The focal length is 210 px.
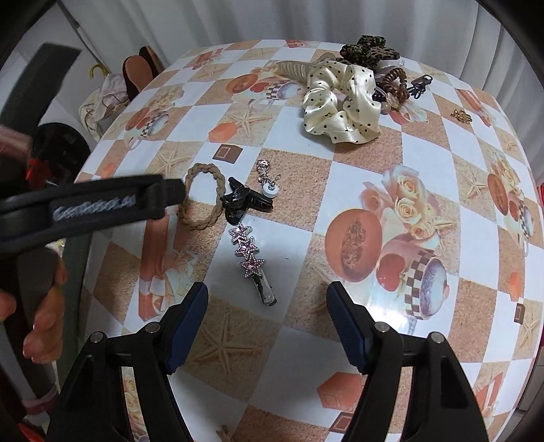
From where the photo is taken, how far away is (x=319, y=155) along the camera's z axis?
167mm

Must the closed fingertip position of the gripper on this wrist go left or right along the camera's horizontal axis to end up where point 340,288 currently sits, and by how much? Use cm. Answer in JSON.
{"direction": "right", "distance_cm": 3.8}

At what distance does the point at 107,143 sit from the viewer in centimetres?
25.2

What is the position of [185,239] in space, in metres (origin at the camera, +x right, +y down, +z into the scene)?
(-0.066, 0.006, 0.163)

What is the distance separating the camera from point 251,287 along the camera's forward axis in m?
0.141

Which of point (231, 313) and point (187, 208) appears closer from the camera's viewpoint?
point (231, 313)

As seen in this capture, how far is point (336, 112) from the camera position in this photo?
143 mm

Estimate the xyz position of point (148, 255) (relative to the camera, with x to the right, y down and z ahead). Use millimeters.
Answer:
(-105, 21, 165)

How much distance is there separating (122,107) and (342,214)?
0.876 m

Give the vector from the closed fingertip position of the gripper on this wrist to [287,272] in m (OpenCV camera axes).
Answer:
(0.013, -0.009, 0.010)

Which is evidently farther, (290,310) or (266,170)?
(266,170)

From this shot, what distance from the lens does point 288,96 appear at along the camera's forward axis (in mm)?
205

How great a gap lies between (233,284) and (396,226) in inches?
5.01

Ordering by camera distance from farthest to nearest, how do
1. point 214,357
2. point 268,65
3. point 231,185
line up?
point 268,65, point 231,185, point 214,357

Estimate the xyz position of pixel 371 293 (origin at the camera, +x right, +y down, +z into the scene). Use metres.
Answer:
(0.070, 0.041, 0.124)

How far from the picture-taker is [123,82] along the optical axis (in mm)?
537

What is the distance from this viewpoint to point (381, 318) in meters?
0.116

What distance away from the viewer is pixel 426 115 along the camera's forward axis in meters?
0.165

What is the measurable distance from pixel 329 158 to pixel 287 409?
19.7 cm

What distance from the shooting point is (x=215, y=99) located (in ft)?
0.747

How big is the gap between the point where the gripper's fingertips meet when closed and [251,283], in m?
0.017

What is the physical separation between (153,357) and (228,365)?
0.086 meters

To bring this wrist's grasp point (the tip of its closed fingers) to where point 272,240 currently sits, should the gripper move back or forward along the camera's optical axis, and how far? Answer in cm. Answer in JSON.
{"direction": "forward", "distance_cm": 2.0}

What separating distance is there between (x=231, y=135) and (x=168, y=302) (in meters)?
0.167

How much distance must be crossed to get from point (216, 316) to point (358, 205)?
0.433ft

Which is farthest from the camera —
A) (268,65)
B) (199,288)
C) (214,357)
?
(268,65)
